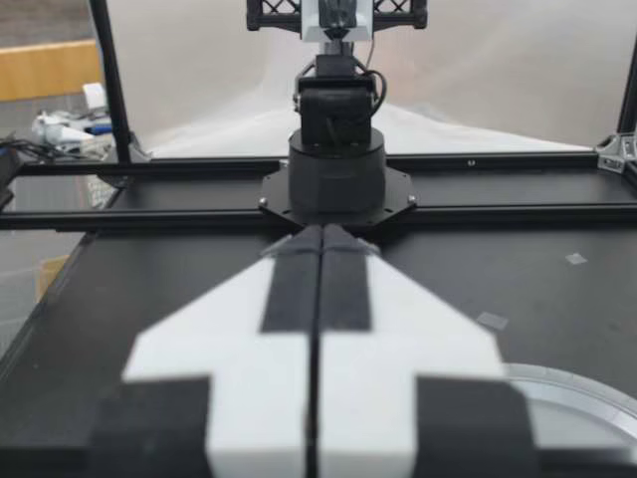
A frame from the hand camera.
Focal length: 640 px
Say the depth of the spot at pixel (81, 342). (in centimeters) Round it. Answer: 62 cm, roughly.
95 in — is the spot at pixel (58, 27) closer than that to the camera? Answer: no
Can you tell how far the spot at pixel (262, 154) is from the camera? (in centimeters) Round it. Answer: Close to 103 cm.
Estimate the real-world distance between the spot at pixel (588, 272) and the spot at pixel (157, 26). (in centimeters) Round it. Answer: Straight line: 69 cm.
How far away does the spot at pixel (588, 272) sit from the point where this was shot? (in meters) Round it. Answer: Roughly 0.70 m.
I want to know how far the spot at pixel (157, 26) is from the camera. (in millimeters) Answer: I'd say 951 mm.
